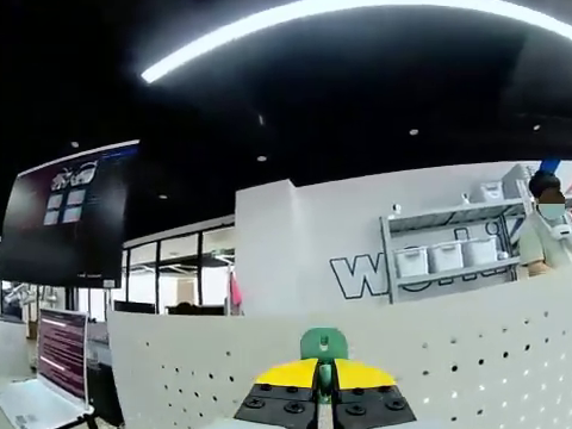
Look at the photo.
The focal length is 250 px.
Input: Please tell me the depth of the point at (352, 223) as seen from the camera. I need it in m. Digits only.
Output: 2.78
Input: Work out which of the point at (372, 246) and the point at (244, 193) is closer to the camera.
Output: point at (372, 246)
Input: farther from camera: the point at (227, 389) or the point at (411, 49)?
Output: point at (411, 49)
